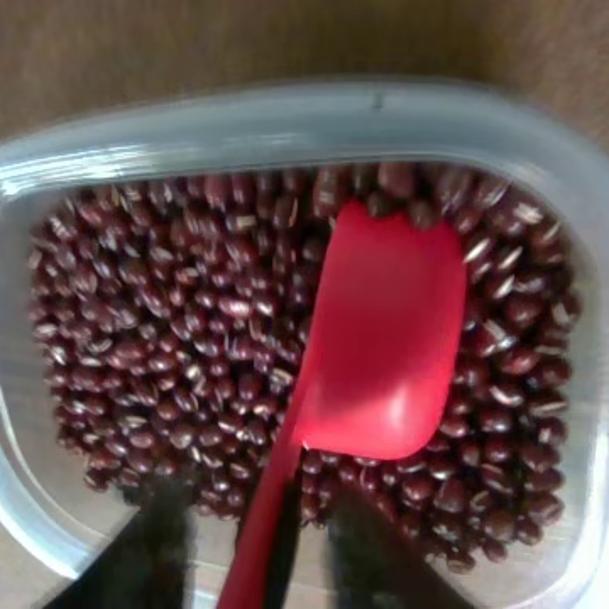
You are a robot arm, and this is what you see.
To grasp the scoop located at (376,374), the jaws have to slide right.
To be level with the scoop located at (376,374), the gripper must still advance 22 millimetres.
